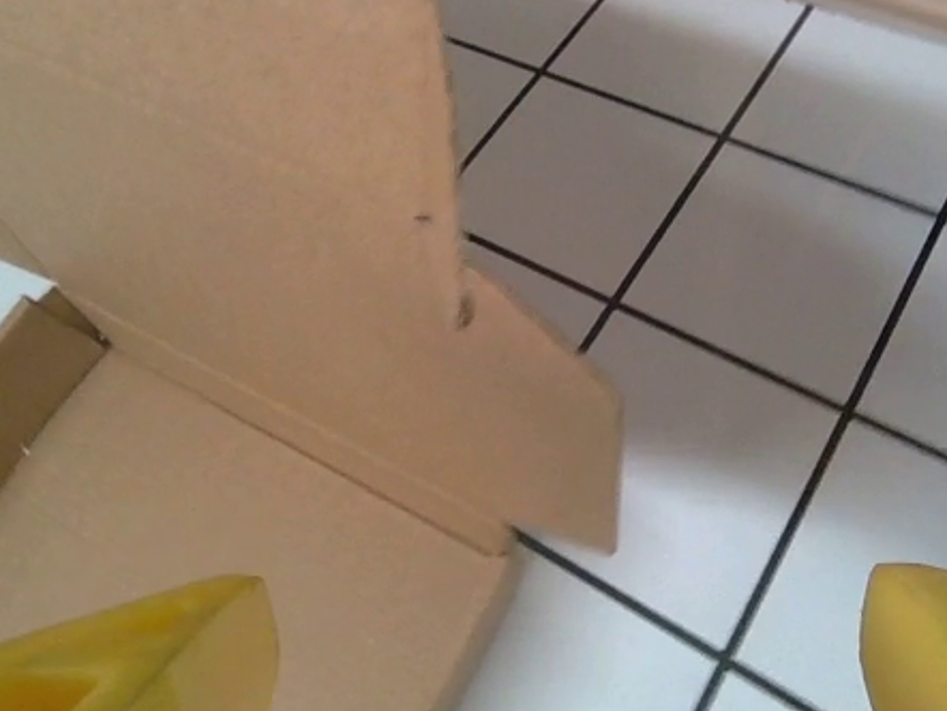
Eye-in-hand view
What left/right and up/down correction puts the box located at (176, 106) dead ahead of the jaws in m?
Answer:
0.07 metres left, 0.04 metres up
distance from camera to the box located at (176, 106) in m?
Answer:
About 0.16 metres
